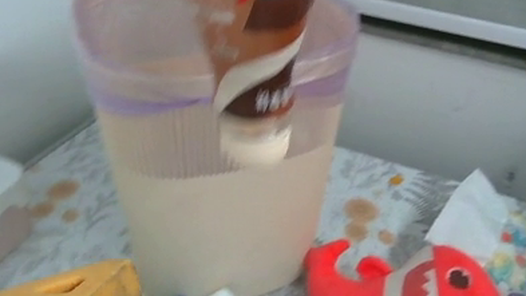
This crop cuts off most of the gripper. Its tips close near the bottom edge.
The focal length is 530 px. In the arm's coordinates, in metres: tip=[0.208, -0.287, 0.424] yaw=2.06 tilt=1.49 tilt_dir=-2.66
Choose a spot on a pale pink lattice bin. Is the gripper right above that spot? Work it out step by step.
Pale pink lattice bin: pixel (218, 208)
Going straight down, the gripper lands: below the image
Gap right in the image ≈ -0.084 m
Gap up in the image ≈ 0.286 m
Image right, in the arm's axes = (cos(yaw), sin(yaw)) = (cos(2.06), sin(2.06)) = (-0.470, 0.883)
Image up, in the arm's axes = (-sin(yaw), cos(yaw)) = (-0.883, -0.470)
Move = gap right × image right + gap up × image up = -0.084 × (-0.470, 0.883) + 0.286 × (-0.883, -0.470) = (-0.213, -0.209) m
Target = tip + move = (0.208, -0.287) + (-0.213, -0.209) = (-0.005, -0.496) m
Length of the move = √((-0.213)² + (-0.209)²) = 0.298 m
Lined up (within 0.02 m)? 0.298 ≥ 0.02, so no
